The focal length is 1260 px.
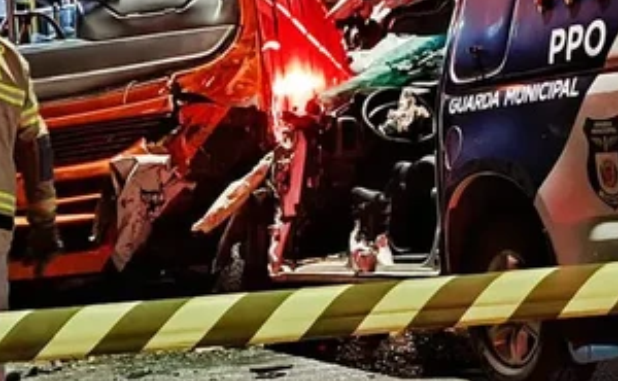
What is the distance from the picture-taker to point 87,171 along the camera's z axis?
7.57m

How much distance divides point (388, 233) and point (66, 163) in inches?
79.0

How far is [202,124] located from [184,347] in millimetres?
4262

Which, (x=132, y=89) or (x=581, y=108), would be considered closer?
(x=581, y=108)

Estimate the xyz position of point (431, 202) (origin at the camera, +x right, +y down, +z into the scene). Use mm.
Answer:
(691, 69, 7140)

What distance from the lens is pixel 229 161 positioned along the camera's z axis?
25.0 feet

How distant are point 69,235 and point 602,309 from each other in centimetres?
474

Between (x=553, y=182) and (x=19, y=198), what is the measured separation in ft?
11.1

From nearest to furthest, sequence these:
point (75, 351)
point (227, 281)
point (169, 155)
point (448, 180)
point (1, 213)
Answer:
point (75, 351)
point (1, 213)
point (448, 180)
point (169, 155)
point (227, 281)

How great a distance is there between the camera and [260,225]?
7.86 m

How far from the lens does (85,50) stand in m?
7.66

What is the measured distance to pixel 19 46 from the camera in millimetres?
7685

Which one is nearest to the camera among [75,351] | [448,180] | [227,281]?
[75,351]

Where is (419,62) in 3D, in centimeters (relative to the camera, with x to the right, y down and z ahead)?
(66, -76, 753)

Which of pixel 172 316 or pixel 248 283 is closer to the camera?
pixel 172 316

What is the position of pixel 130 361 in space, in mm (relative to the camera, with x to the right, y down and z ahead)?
(-1106, 1060, 7824)

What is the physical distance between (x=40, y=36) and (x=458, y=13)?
8.98 feet

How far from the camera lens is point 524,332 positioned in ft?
19.5

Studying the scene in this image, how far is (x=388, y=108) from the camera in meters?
7.54

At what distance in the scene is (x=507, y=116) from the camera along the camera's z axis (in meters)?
5.79

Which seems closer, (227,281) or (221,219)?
(221,219)

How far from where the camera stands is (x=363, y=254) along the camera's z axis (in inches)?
281

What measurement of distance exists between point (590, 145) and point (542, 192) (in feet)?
1.24
